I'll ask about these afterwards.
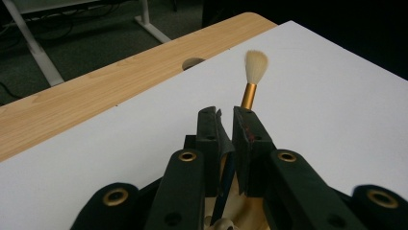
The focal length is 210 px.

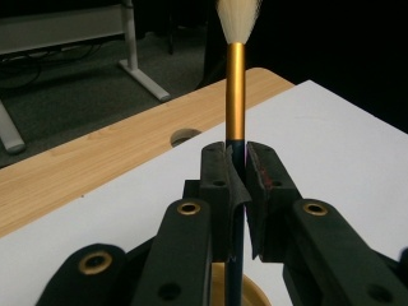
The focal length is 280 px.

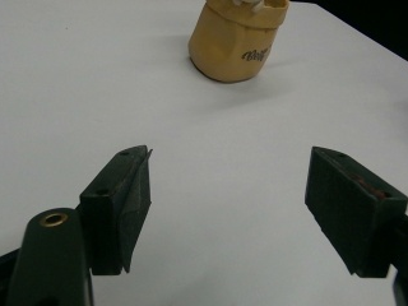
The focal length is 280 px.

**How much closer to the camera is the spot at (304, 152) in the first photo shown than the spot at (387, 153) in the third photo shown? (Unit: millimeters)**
43mm

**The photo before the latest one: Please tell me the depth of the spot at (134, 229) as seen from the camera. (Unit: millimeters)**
246mm

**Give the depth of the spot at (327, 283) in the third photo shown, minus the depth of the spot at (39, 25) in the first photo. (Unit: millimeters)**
-1360mm

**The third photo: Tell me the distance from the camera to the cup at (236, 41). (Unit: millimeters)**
252mm

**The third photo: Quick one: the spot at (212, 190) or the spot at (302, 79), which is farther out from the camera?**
the spot at (302, 79)

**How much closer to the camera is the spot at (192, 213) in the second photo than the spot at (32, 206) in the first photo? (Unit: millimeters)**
106mm

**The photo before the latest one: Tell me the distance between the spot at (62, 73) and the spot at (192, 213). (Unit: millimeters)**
1872mm

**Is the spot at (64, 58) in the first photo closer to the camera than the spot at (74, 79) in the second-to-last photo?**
yes

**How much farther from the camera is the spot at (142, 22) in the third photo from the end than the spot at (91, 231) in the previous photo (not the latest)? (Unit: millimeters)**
1377mm

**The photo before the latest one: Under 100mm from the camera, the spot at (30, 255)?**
no

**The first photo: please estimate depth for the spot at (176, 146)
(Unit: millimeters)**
227mm

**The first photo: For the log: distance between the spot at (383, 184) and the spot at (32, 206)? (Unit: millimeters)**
343mm

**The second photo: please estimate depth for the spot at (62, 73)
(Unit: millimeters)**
1665mm

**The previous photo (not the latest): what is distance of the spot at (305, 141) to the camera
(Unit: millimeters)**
350mm

